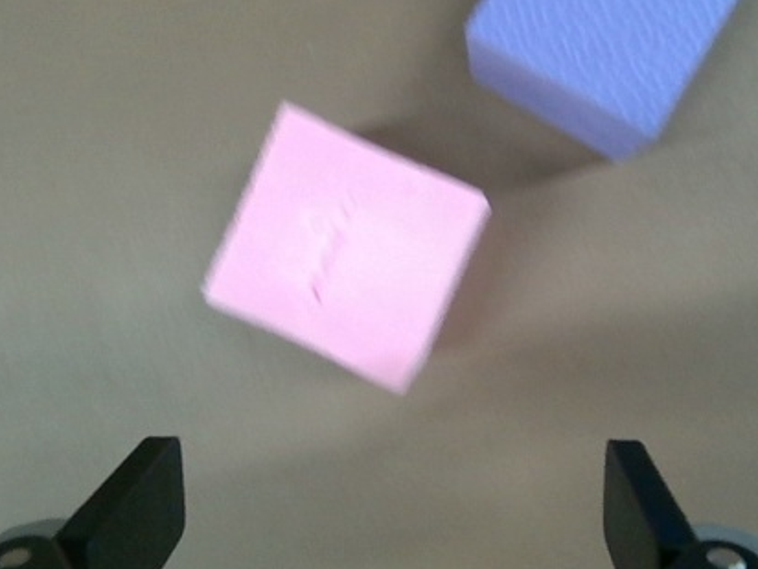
**Question:** Suppose the light blue block at (598, 19) gets bumped leftward in the photo. Does that move it toward the centre?
**Answer:** yes

**Question:** Rotating the picture 90 degrees counterclockwise, which would sit farther left, the light blue block at (598, 19) or the pink block at (348, 243)?
**Answer:** the light blue block

**Question:** A scanner reads this picture one horizontal line at a time, beginning with the top line. Which of the pink block at (348, 243) or the light blue block at (598, 19) does it reach first?
**Answer:** the light blue block

**Question:** Sweeping across the image from its left edge, which of the pink block at (348, 243) or the light blue block at (598, 19) would the gripper draw level with first?
**Answer:** the pink block

